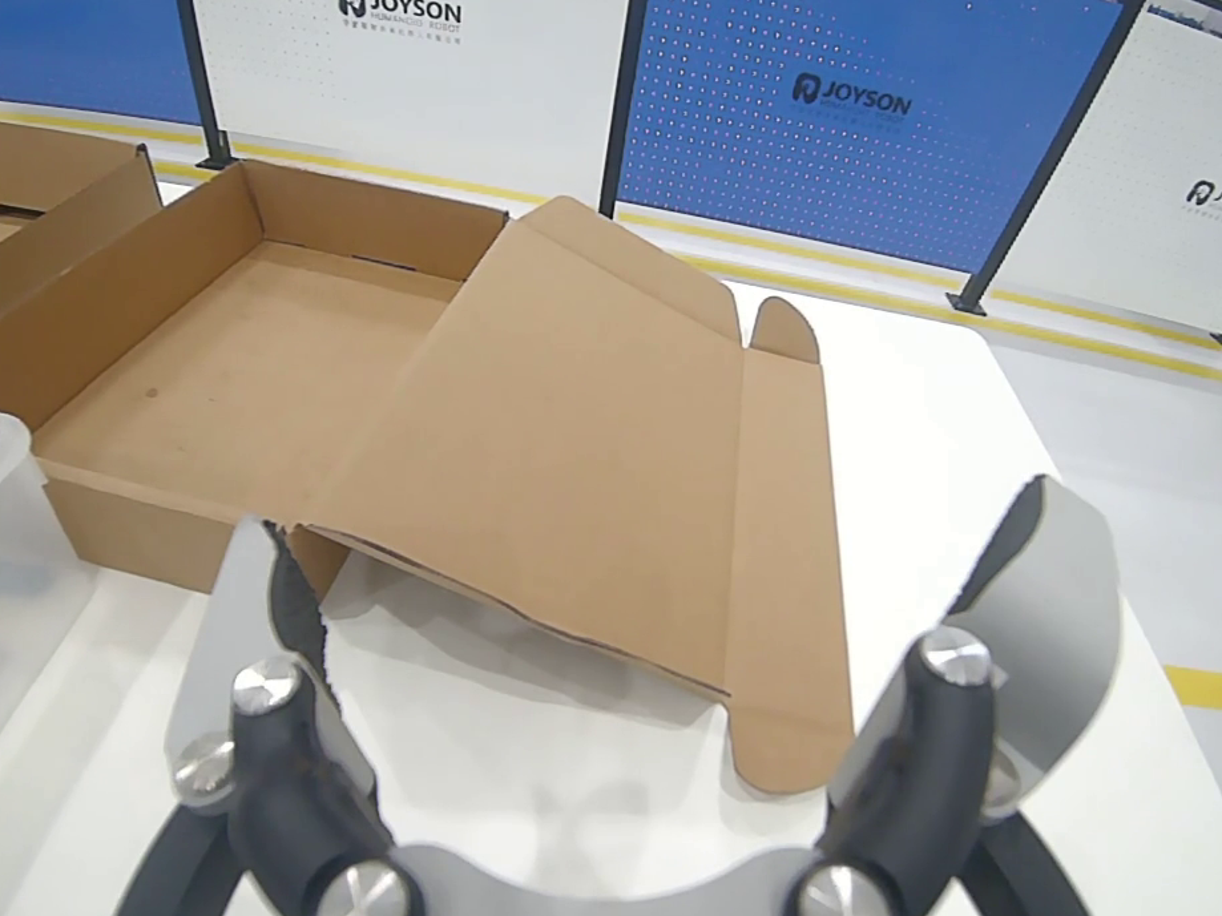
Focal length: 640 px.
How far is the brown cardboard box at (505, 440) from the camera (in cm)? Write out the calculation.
True size ≈ 48.2 cm
Opposite edges: (47, 283), (836, 553)
Size in the image = √((836 - 47)² + (553 - 283)²) = 834 px
Distance = focal length · true size / size in the image = 640 · 48.2 / 834 = 37.0 cm
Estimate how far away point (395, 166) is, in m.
2.40
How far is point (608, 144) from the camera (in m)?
2.27
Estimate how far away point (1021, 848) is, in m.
0.08
